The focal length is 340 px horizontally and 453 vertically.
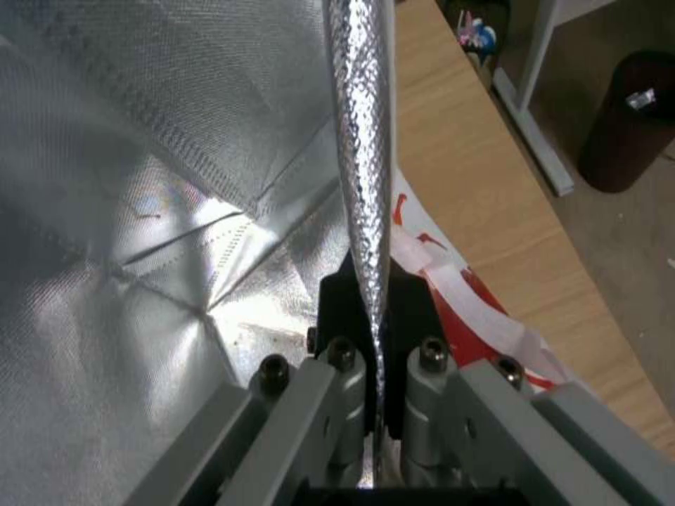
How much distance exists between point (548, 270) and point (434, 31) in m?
0.31

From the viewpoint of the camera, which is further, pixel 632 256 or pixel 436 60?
pixel 632 256

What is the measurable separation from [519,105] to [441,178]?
1.07 metres

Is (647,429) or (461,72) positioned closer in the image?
(647,429)

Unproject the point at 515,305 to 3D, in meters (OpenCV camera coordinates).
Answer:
(0.172, 0.037, 0.327)

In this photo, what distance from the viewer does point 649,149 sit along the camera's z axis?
98.3 centimetres

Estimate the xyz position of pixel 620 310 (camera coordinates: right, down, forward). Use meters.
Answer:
(0.816, 0.123, 0.970)

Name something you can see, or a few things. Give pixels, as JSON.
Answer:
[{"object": "bag", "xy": [176, 176]}]

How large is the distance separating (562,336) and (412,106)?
26.8 centimetres

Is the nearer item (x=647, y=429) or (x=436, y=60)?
(x=647, y=429)

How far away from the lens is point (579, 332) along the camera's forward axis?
30.7 cm

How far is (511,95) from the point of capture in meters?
1.30

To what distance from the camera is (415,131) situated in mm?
430

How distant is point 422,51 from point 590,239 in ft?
3.00

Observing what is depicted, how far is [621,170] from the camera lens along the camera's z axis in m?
1.05

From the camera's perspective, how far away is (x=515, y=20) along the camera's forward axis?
148.7 cm

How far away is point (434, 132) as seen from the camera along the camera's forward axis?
0.42 meters

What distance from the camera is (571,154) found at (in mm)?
1195
